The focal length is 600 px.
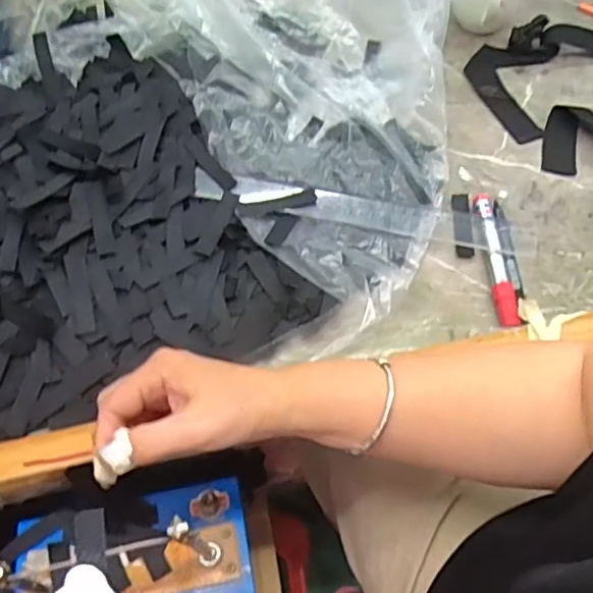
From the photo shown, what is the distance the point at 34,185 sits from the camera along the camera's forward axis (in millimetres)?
531

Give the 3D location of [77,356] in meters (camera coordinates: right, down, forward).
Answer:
(-0.169, 0.046, 0.466)

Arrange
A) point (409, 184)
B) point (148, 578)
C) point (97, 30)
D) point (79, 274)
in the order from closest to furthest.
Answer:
point (148, 578) → point (79, 274) → point (409, 184) → point (97, 30)

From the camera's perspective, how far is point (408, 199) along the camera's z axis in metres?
0.541

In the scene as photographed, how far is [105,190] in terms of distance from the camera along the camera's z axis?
1.730 feet

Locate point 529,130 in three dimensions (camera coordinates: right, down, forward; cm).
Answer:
(23.1, -16.4, 59.8)

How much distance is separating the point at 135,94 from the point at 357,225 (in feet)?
0.846

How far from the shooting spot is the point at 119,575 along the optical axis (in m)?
0.447

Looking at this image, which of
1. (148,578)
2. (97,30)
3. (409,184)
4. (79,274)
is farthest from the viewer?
(97,30)

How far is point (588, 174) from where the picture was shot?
56.9 centimetres

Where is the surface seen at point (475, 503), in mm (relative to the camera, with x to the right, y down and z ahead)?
(138, 161, 466)

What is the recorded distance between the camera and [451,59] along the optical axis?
0.677m

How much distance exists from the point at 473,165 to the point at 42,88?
0.439 m

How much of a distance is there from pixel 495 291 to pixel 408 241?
0.083 meters

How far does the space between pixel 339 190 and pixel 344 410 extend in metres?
0.244

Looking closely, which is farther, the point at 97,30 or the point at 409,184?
the point at 97,30

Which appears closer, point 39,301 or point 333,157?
point 39,301

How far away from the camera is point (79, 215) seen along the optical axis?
51.3 centimetres

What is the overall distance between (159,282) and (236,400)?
0.168 metres

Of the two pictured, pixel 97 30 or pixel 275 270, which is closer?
pixel 275 270

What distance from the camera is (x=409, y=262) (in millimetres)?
507

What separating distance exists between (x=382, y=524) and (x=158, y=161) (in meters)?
0.377

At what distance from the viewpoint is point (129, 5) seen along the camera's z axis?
581 millimetres
